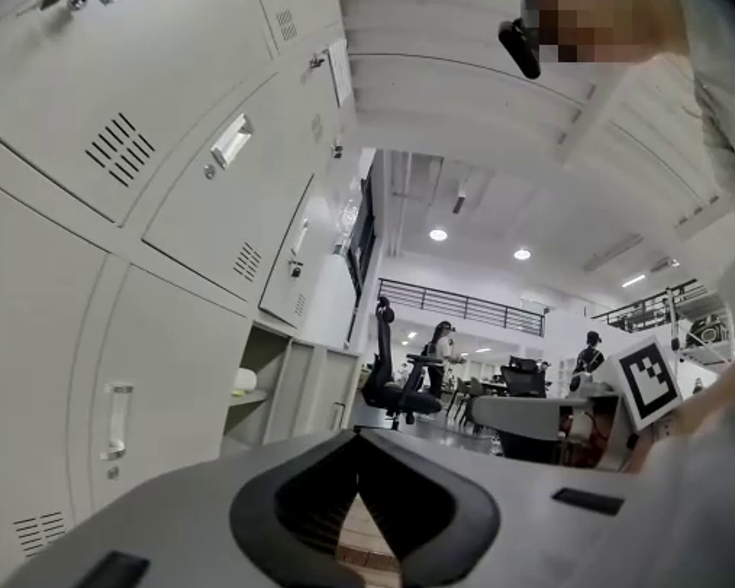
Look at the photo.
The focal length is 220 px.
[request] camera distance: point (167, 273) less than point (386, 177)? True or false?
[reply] True.
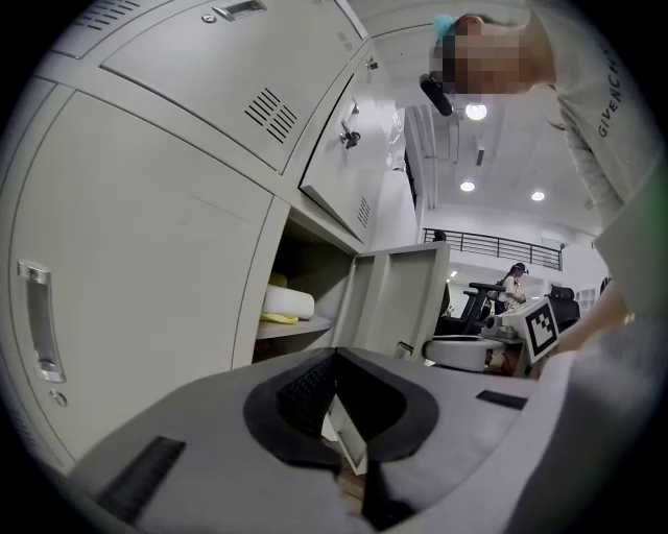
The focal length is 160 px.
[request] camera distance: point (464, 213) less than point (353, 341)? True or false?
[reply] False.
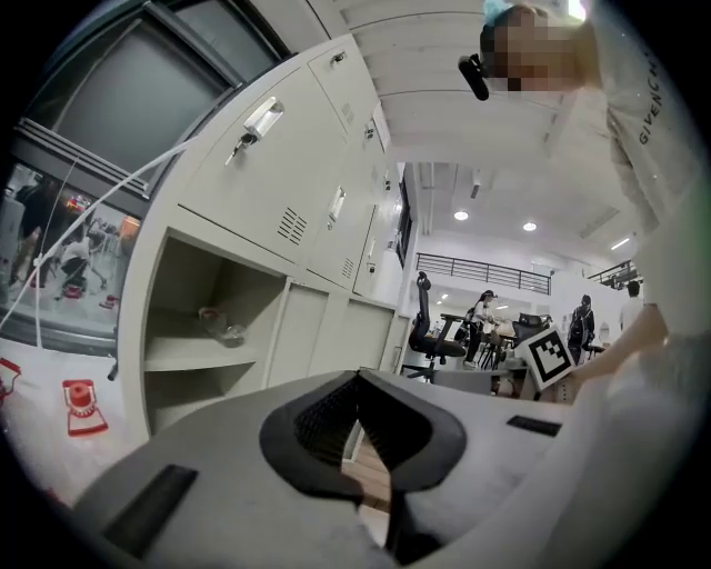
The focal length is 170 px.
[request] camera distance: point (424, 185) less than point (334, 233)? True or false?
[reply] False.
